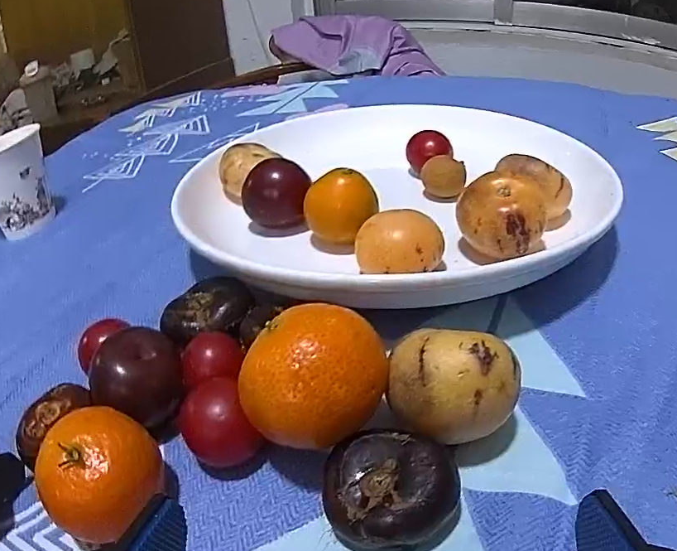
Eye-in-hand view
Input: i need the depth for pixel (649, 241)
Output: 262 mm
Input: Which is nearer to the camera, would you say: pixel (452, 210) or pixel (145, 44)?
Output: pixel (452, 210)
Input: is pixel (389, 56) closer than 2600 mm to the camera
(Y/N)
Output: Y
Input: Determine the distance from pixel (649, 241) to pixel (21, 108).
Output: 1517 mm
